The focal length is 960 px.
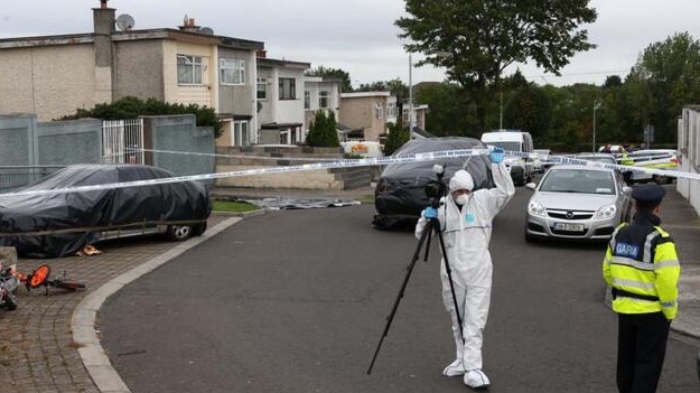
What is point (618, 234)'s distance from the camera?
706cm

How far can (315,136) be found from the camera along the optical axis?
148ft

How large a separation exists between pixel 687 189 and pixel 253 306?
19.5 m

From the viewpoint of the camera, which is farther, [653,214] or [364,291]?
[364,291]

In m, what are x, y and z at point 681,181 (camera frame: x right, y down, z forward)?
(10.34, -0.45, 29.67)

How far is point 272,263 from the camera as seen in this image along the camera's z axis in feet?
49.0

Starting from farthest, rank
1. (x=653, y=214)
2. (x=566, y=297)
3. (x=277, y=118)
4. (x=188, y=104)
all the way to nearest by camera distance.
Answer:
1. (x=277, y=118)
2. (x=188, y=104)
3. (x=566, y=297)
4. (x=653, y=214)

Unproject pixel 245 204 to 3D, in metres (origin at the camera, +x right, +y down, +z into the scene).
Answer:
(-2.68, 0.20, 24.68)

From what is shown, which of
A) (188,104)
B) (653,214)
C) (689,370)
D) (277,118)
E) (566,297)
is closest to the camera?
(653,214)

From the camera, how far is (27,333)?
31.4 ft

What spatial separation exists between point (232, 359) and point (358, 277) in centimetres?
503

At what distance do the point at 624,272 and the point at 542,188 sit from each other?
11.5 m

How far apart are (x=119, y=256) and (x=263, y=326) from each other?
5627 millimetres

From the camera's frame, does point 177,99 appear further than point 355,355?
Yes

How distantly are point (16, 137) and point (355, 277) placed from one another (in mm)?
10947

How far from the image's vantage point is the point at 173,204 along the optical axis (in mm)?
16785

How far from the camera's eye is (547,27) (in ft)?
180

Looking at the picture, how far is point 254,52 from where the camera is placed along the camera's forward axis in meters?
44.5

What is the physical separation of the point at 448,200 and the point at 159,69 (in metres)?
30.1

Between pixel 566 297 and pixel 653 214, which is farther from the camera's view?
pixel 566 297

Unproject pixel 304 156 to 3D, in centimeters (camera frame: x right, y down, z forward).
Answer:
(-185, -162, 3861)

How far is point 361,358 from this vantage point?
8902 millimetres

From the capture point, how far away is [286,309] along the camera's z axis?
36.8 ft
